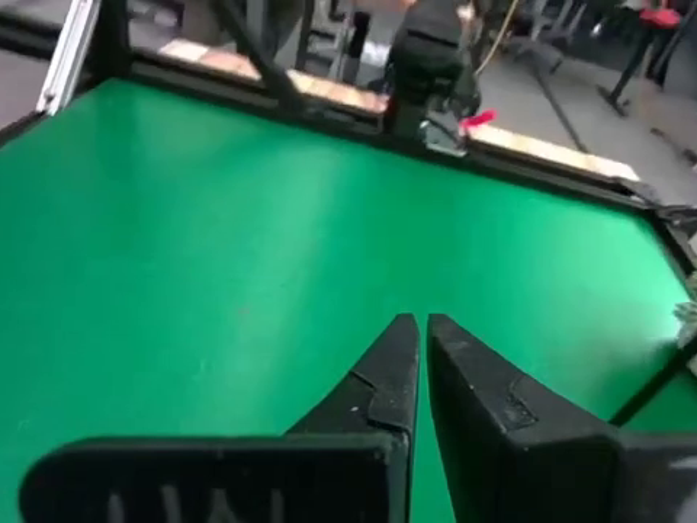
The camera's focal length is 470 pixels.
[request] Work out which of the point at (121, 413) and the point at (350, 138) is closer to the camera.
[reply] the point at (121, 413)
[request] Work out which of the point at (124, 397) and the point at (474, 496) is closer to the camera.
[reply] the point at (474, 496)
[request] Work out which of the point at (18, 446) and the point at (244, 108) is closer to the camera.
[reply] the point at (18, 446)
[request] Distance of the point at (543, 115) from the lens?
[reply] 3407 millimeters
